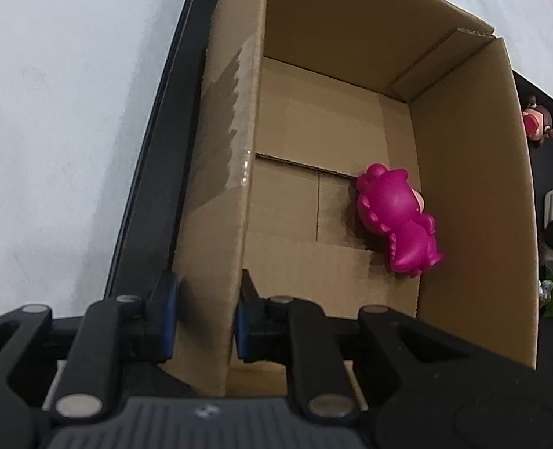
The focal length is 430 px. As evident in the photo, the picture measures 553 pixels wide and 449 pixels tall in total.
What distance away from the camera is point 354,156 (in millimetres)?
248

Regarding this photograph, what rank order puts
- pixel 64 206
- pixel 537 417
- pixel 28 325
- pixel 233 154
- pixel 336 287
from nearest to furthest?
pixel 537 417
pixel 28 325
pixel 233 154
pixel 64 206
pixel 336 287

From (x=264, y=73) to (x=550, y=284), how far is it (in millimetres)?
270

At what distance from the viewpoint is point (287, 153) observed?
23.2 cm

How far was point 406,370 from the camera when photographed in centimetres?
7.3

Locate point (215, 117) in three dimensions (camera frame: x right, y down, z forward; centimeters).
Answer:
(-2.4, -4.3, 16.9)

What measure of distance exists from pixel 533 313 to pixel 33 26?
30.5cm

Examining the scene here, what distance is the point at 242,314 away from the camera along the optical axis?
0.364 ft

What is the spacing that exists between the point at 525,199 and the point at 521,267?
0.109 feet

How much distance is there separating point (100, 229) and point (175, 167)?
0.050m

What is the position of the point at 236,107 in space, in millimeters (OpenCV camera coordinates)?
(-13, -41, 148)

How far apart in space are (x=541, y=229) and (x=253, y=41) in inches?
13.26

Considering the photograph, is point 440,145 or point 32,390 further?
point 440,145

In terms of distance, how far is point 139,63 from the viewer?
0.224 m

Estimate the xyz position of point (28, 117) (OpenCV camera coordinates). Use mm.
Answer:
(-128, -54, 193)

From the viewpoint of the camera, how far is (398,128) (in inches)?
10.53

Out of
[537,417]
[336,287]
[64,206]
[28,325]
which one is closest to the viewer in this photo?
[537,417]

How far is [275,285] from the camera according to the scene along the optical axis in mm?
216

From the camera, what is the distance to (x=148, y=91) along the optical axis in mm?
223

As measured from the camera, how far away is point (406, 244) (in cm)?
22.0

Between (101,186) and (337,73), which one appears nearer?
(101,186)

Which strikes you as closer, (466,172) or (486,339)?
(486,339)

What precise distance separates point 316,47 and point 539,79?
325 mm
